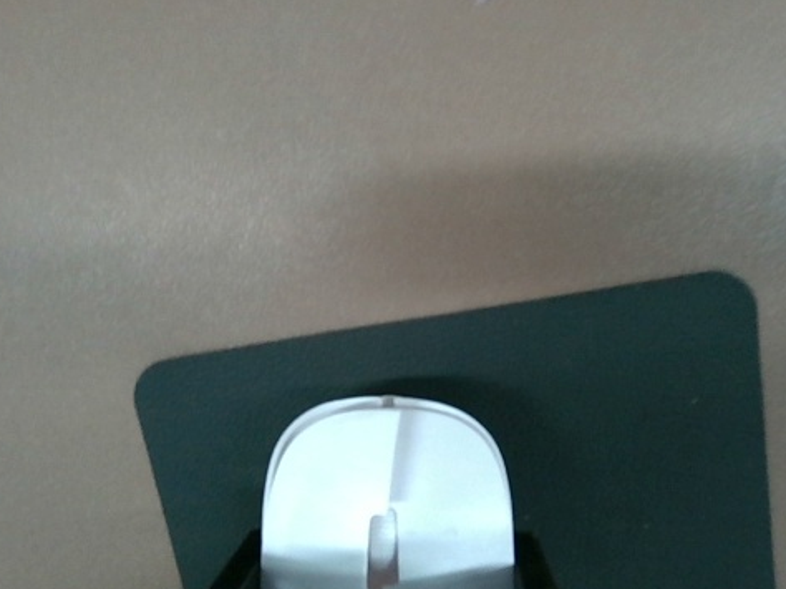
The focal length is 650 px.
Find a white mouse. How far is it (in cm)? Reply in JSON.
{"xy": [387, 530], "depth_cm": 12.9}
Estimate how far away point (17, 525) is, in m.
0.177
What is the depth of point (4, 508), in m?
0.176
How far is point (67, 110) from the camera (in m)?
0.157
